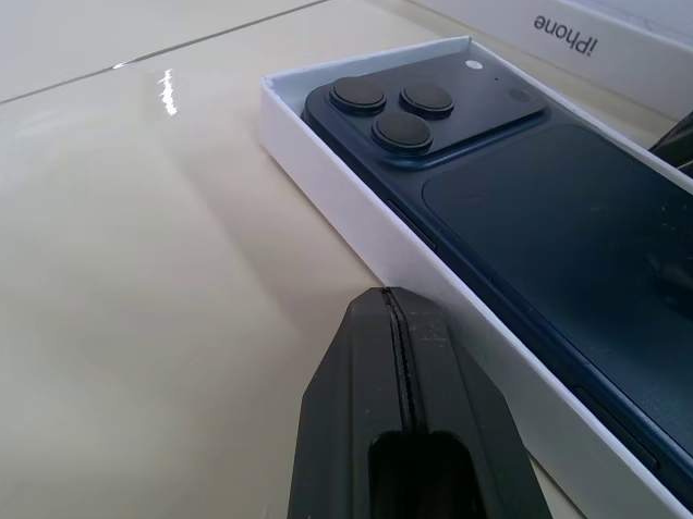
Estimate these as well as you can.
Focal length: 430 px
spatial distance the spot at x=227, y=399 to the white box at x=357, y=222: 48 mm
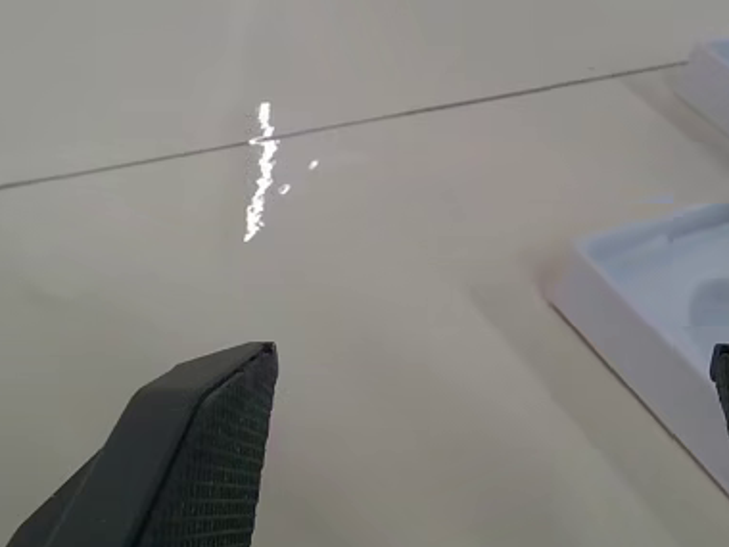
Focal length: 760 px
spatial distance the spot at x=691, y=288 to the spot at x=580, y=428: 81 mm
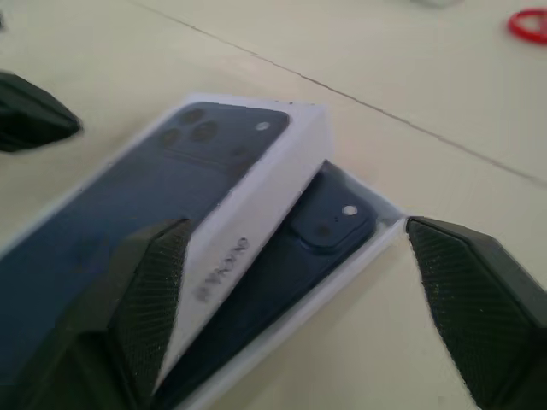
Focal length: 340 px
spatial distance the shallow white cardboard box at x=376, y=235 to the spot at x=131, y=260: 130 mm
